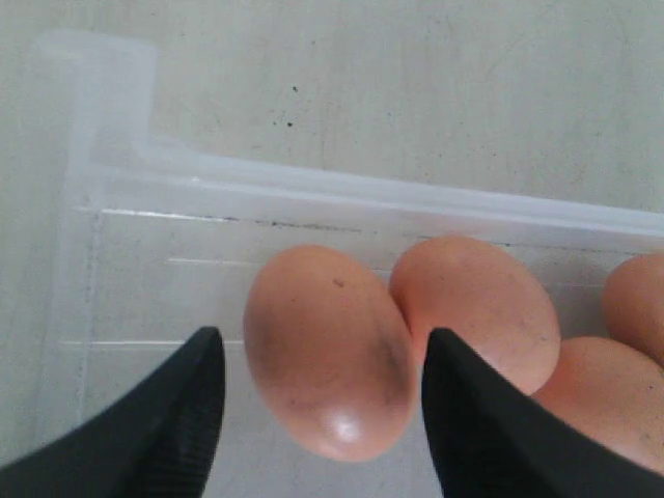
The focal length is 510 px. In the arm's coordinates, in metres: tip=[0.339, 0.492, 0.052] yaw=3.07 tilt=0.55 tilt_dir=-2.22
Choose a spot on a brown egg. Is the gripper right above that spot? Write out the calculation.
Brown egg: at (328, 347)
Going straight down, the gripper lands at: (327, 361)
Gap right in the image ≈ -0.001 m
Gap up in the image ≈ 0.004 m
Image right, in the arm's axes = (cos(yaw), sin(yaw)) = (cos(3.07), sin(3.07)) = (-0.997, 0.072)
Image up, in the arm's axes = (-sin(yaw), cos(yaw)) = (-0.072, -0.997)
Move = gap right × image right + gap up × image up = -0.001 × (-0.997, 0.072) + 0.004 × (-0.072, -0.997) = (0.001, -0.004) m
New position = tip + move = (0.339, 0.492) + (0.001, -0.004) = (0.340, 0.488) m
Length of the move = √(0.001² + (-0.004)²) = 0.004 m
Lined up (within 0.02 m)? 0.004 < 0.02, so yes
